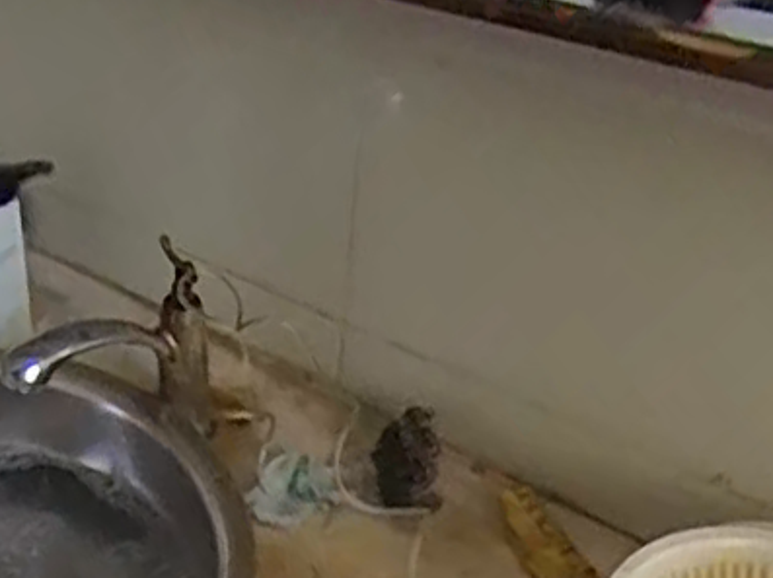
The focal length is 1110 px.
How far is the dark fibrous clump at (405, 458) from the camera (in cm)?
68.6
